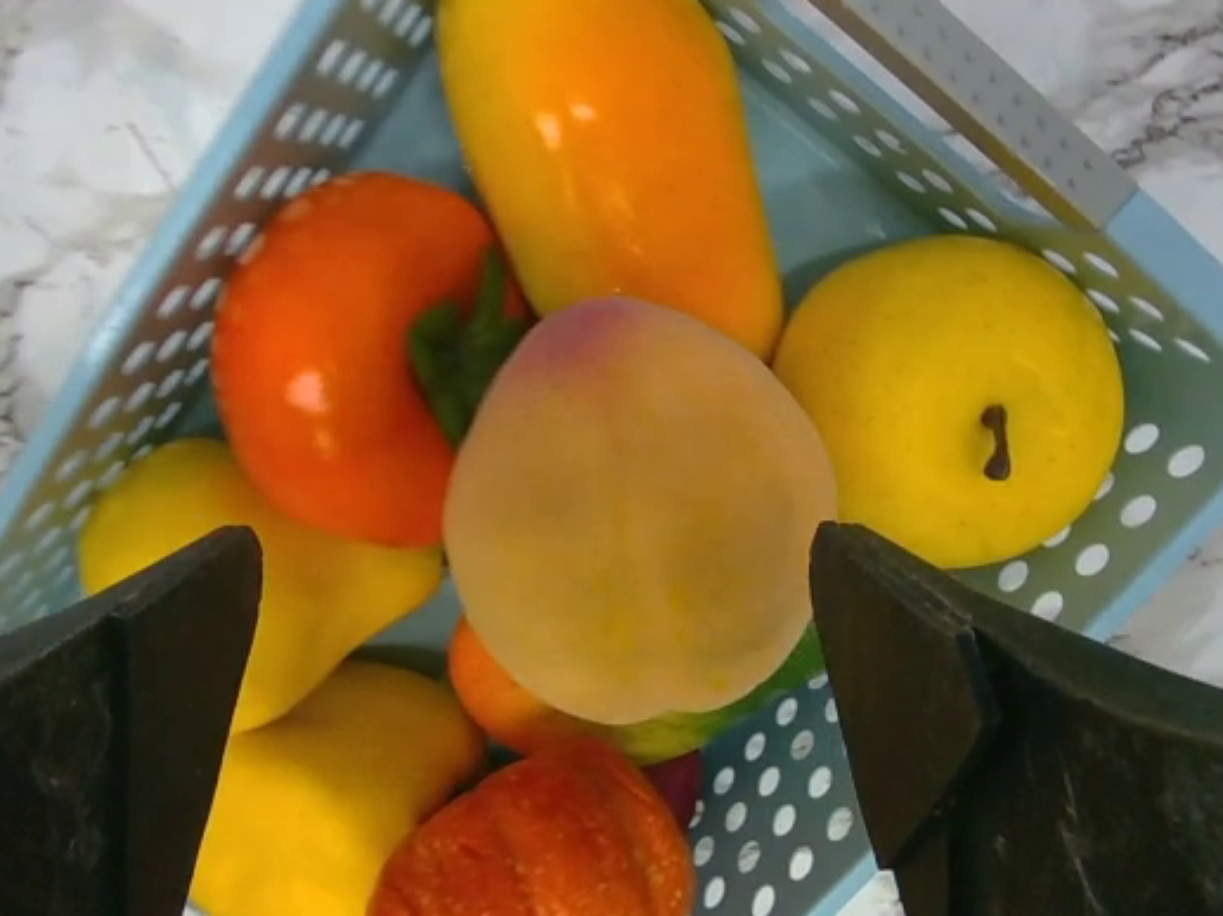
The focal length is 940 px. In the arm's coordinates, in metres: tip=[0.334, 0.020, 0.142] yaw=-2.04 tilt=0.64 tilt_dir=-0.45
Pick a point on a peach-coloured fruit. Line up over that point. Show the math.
Peach-coloured fruit: at (632, 507)
Where the gripper would land: (537, 515)
Offset right in the image ≈ 0.016 m
Offset up in the image ≈ 0.004 m
Image right, in the arm's axes = (cos(yaw), sin(yaw)) = (cos(-2.04), sin(-2.04)) = (-0.452, -0.892)
Image up, in the arm's axes = (-sin(yaw), cos(yaw)) = (0.892, -0.452)
Move = offset right × image right + offset up × image up = 0.016 × (-0.452, -0.892) + 0.004 × (0.892, -0.452) = (-0.004, -0.016) m
Goal = tip + move = (0.334, 0.020) + (-0.004, -0.016) = (0.330, 0.004) m
Distance to move = √((-0.004)² + (-0.016)²) = 0.016 m
Lined up to begin with (within 0.02 m)? 0.016 < 0.02, so yes
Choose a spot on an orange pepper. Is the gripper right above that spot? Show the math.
Orange pepper: at (337, 353)
Where the gripper would land: (537, 515)
Offset right in the image ≈ -0.041 m
Offset up in the image ≈ 0.024 m
Image right, in the arm's axes = (cos(yaw), sin(yaw)) = (cos(-2.04), sin(-2.04)) = (-0.452, -0.892)
Image up, in the arm's axes = (-sin(yaw), cos(yaw)) = (0.892, -0.452)
Move = offset right × image right + offset up × image up = -0.041 × (-0.452, -0.892) + 0.024 × (0.892, -0.452) = (0.040, 0.026) m
Goal = tip + move = (0.334, 0.020) + (0.040, 0.026) = (0.374, 0.046) m
Distance to move = √(0.040² + 0.026²) = 0.048 m
Lined up (within 0.02 m)? 0.048 ≥ 0.02, so no
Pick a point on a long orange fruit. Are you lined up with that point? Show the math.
Long orange fruit: at (609, 117)
Where the gripper would land: (537, 515)
Offset right in the image ≈ 0.013 m
Offset up in the image ≈ 0.071 m
Image right, in the arm's axes = (cos(yaw), sin(yaw)) = (cos(-2.04), sin(-2.04)) = (-0.452, -0.892)
Image up, in the arm's axes = (-sin(yaw), cos(yaw)) = (0.892, -0.452)
Move = offset right × image right + offset up × image up = 0.013 × (-0.452, -0.892) + 0.071 × (0.892, -0.452) = (0.057, -0.044) m
Goal = tip + move = (0.334, 0.020) + (0.057, -0.044) = (0.391, -0.024) m
Distance to move = √(0.057² + (-0.044)²) = 0.072 m
Lined up (within 0.02 m)? 0.072 ≥ 0.02, so no
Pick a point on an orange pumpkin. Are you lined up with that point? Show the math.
Orange pumpkin: at (538, 874)
Where the gripper would land: (537, 515)
Offset right in the image ≈ 0.000 m
Offset up in the image ≈ -0.079 m
Image right, in the arm's axes = (cos(yaw), sin(yaw)) = (cos(-2.04), sin(-2.04)) = (-0.452, -0.892)
Image up, in the arm's axes = (-sin(yaw), cos(yaw)) = (0.892, -0.452)
Move = offset right × image right + offset up × image up = 0.000 × (-0.452, -0.892) + (-0.079) × (0.892, -0.452) = (-0.070, 0.036) m
Goal = tip + move = (0.334, 0.020) + (-0.070, 0.036) = (0.264, 0.056) m
Distance to move = √((-0.070)² + 0.036²) = 0.079 m
Lined up (within 0.02 m)? 0.079 ≥ 0.02, so no
